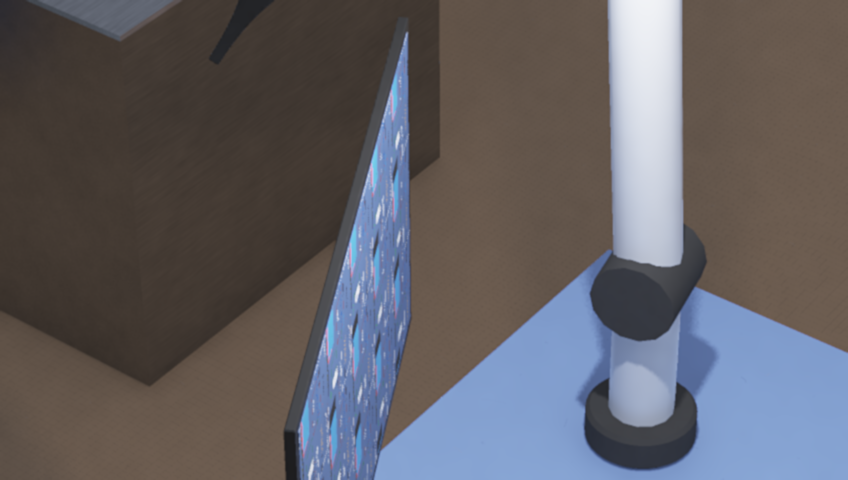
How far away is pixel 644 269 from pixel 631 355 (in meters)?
0.105

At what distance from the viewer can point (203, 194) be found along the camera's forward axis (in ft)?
11.572

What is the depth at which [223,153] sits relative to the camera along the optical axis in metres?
3.530

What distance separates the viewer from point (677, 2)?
7.332 feet

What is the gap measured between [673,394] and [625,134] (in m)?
0.293

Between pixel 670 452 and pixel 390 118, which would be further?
pixel 670 452

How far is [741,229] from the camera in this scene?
151.76 inches

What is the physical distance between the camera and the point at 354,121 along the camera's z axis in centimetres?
376.1

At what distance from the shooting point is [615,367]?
2459 millimetres

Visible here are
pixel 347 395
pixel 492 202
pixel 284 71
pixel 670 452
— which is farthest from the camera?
pixel 492 202

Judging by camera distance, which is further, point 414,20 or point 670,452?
point 414,20

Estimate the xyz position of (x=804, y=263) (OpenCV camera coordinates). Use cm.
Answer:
(51.8, 3.2, 379.3)

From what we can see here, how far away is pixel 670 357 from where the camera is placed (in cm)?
244.4

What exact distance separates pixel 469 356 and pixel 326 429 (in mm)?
1665

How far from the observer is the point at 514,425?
2.536 meters

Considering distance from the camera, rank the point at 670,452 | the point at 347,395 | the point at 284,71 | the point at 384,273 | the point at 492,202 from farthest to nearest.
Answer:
the point at 492,202, the point at 284,71, the point at 670,452, the point at 384,273, the point at 347,395

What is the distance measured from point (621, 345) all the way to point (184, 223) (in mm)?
1184

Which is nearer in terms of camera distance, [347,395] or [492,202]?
[347,395]

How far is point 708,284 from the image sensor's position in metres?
3.758

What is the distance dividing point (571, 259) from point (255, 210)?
45.7cm

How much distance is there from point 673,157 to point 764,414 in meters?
0.340

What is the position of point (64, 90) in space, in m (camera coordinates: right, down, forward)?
(-0.437, -0.182, 3.382)

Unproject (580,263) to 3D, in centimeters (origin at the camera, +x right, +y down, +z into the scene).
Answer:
(21.3, 3.2, 379.6)
